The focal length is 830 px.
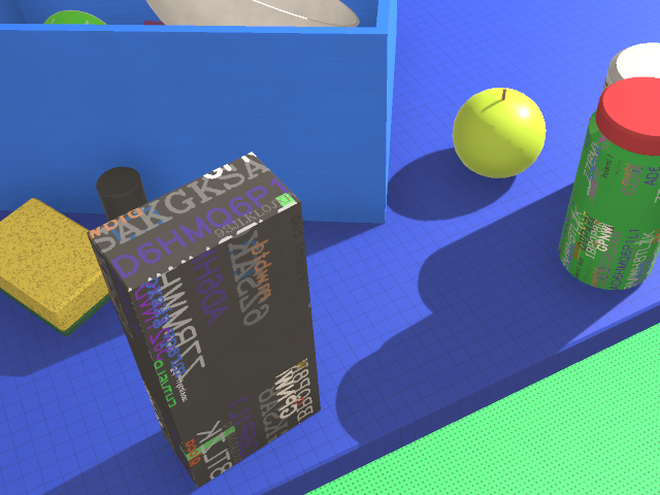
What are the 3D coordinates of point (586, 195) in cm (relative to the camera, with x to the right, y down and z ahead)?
(16.6, -3.4, 53.8)

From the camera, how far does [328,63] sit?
1.748 feet

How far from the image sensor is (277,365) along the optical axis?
0.467 metres

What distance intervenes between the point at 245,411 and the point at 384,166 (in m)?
0.212

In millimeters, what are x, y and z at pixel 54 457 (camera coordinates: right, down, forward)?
(-173, 131, 517)

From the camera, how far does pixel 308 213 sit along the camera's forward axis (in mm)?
639

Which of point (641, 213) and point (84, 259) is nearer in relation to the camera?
point (641, 213)

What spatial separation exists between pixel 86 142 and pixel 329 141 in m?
0.179

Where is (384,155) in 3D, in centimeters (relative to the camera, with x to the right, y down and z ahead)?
(3.8, -6.5, 58.7)

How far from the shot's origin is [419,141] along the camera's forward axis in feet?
2.299

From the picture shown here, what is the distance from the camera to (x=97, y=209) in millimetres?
656

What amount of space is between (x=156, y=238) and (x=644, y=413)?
1248 mm

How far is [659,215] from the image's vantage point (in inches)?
20.75

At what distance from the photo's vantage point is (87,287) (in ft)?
1.875

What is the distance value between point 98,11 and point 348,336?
0.453 metres

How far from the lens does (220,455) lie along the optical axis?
1.606 ft

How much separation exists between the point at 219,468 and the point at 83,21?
1.373 ft

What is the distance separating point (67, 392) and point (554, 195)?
390mm

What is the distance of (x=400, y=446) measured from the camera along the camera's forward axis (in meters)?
0.540
